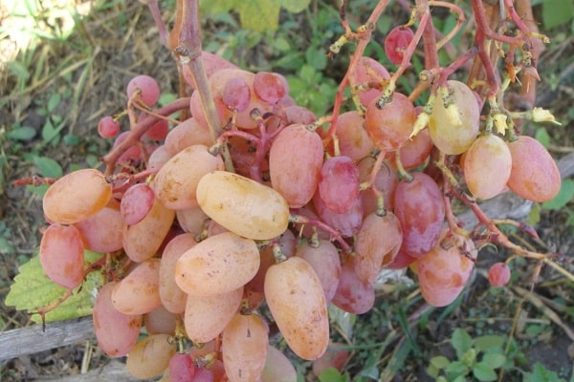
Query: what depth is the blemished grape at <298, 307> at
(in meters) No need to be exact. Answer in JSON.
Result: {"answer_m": 0.34}
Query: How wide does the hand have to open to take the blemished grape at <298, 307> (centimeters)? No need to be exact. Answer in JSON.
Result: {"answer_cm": 2}
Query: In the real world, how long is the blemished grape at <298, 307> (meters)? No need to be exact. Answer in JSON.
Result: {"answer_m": 0.03}
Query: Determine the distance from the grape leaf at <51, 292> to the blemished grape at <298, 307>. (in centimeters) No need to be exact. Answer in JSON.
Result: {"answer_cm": 14}
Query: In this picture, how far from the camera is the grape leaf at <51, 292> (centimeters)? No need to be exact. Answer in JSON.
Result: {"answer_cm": 43}
